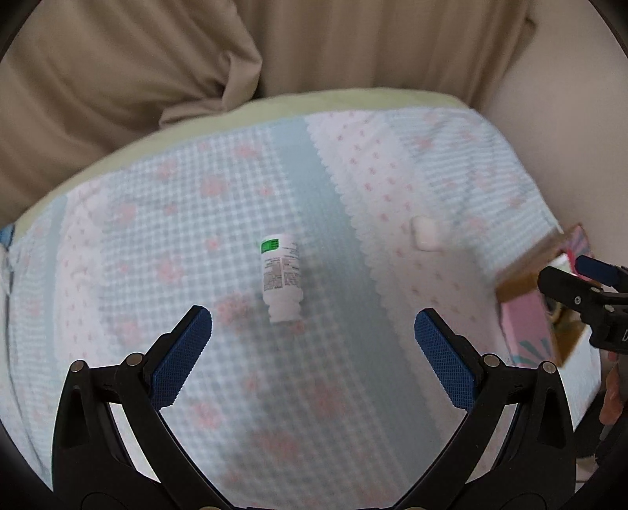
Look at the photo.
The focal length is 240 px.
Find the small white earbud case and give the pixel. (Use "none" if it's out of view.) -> (425,232)
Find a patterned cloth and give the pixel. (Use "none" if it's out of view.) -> (157,235)
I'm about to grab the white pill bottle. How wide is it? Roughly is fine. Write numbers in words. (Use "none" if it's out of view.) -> five centimetres
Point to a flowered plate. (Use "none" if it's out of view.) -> none
